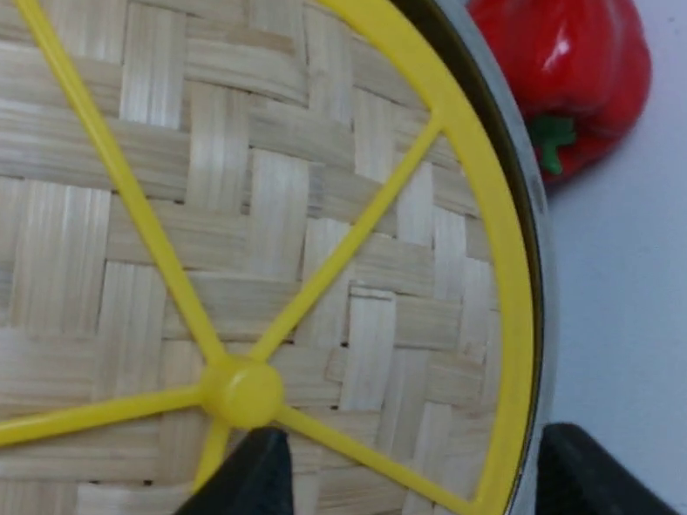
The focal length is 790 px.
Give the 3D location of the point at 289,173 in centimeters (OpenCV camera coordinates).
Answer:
(-1.2, -1.8, 17.5)

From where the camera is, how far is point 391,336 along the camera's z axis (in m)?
0.19

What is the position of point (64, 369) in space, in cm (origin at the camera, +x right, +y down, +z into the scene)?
(-5.1, 2.1, 14.9)

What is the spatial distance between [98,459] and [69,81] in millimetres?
71

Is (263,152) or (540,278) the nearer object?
(263,152)

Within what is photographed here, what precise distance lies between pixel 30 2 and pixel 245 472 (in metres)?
0.10

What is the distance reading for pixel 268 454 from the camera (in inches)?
4.06

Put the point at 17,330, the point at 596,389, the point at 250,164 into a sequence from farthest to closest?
the point at 596,389, the point at 250,164, the point at 17,330

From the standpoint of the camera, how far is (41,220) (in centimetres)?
14.8

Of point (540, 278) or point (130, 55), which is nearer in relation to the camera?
point (130, 55)

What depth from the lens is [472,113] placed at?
22.0 centimetres

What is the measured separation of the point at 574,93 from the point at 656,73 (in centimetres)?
4.0

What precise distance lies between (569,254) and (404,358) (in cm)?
15.8

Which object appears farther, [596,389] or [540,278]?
[596,389]

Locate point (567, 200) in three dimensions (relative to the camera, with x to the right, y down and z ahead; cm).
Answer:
(9.4, -2.4, 33.0)

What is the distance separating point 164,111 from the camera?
160 millimetres

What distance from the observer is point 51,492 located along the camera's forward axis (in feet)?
0.49

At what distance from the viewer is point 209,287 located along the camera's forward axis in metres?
0.16

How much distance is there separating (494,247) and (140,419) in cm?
10.8

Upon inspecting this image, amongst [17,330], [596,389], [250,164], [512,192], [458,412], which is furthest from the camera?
[596,389]

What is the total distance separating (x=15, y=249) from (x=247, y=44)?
6.7 centimetres

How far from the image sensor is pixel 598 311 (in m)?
0.30

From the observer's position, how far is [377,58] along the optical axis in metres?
0.20
